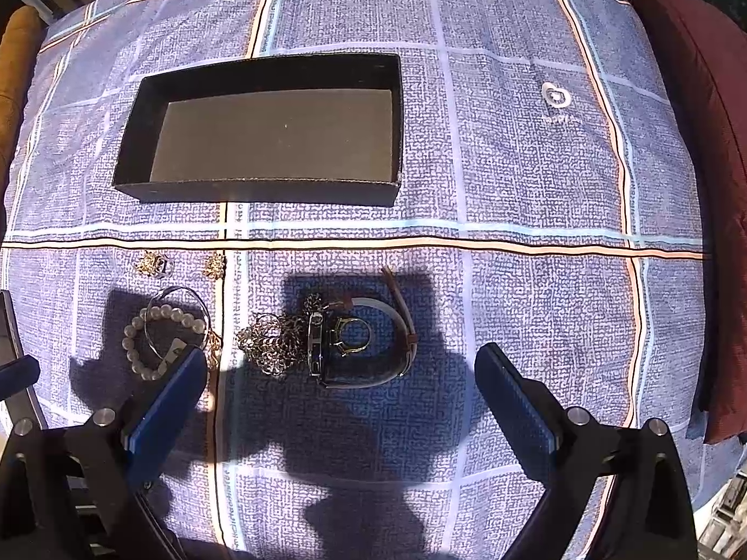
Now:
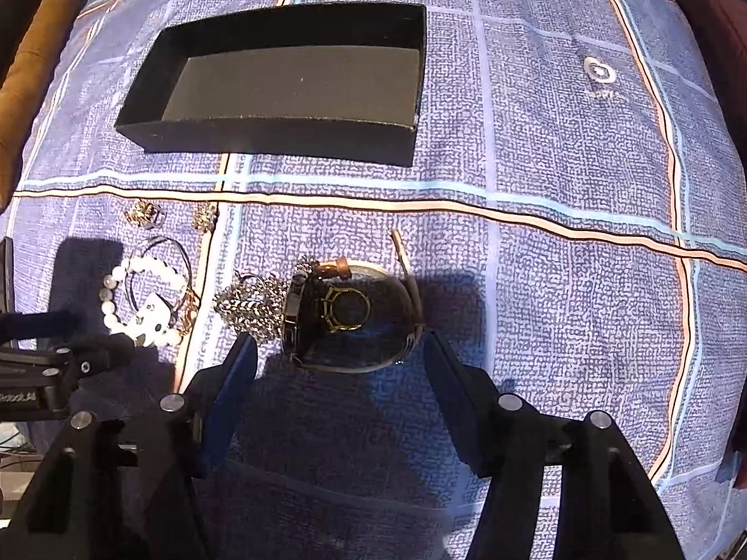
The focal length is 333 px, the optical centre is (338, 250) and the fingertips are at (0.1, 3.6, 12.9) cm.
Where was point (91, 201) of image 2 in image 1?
[94, 253]
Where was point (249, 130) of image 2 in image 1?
[249, 188]
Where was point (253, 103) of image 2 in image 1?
[244, 157]
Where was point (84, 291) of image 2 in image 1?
[104, 341]
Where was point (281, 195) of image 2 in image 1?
[282, 240]
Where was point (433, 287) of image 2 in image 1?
[421, 310]
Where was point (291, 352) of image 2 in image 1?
[316, 376]
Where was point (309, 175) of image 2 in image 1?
[304, 220]
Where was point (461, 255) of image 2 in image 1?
[442, 283]
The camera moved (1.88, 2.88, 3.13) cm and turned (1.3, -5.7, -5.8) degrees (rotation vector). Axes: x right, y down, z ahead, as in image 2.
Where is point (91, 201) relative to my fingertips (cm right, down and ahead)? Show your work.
In image 1: (94, 253)
Lens distortion: too large to triangulate
Depth ≈ 21.7 cm
Right of the camera ≈ -20.3 cm
Down from the camera ≈ -4.0 cm
Offset = (right, down, depth) − fingertips = (-20.3, -4.0, 21.7) − (0.1, 3.6, 12.9) = (-20.4, -7.6, 8.8) cm
Between the fingers? no
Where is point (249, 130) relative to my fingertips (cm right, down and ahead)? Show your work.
In image 1: (249, 188)
Lens distortion: too large to triangulate
Depth ≈ 17.2 cm
Right of the camera ≈ -4.9 cm
Down from the camera ≈ -6.7 cm
Offset = (right, down, depth) − fingertips = (-4.9, -6.7, 17.2) − (0.1, 3.6, 12.9) = (-5.0, -10.3, 4.3) cm
Between the fingers? no
